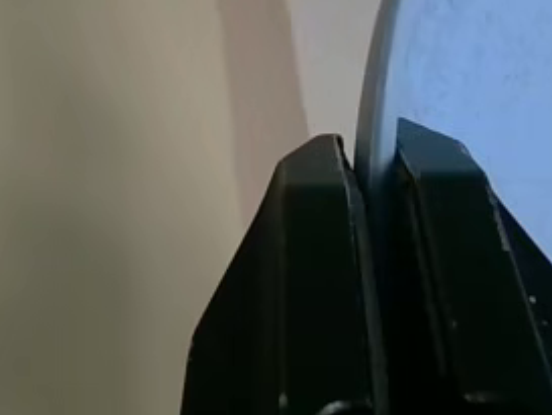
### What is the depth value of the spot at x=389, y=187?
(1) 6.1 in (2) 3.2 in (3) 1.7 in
2

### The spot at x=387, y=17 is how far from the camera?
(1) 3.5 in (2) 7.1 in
1

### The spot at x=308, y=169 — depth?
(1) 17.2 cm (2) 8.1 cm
2

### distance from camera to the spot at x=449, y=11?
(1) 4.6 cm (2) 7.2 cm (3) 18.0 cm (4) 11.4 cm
4

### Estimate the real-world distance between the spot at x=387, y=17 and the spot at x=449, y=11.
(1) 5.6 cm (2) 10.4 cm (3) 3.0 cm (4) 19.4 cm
3

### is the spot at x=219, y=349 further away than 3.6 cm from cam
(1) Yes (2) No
1

